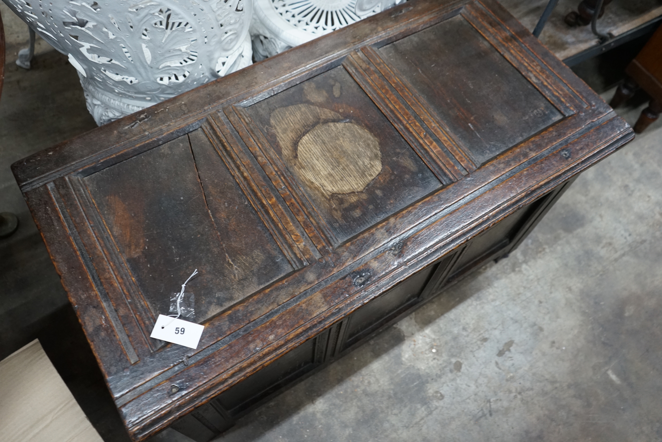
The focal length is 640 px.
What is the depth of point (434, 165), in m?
0.95
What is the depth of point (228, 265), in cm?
87.0
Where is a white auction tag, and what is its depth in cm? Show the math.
Location: (177, 331)
Edge pixels: (154, 326), (201, 335)
Apparent size = sqrt((201 - 154)^2 + (335 - 326)^2) = 48 px
Actual size: about 6.1 cm
Depth = focal length * actual size / apparent size = 640 * 6.1 / 48 = 81.3 cm
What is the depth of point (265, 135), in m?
0.97
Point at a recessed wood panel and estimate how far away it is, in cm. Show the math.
Location: (187, 226)
Edge pixels: (115, 165), (256, 290)
Apparent size = sqrt((256 - 115)^2 + (290 - 165)^2) = 188 px
Actual size: about 26.3 cm
Depth = focal length * actual size / apparent size = 640 * 26.3 / 188 = 89.5 cm
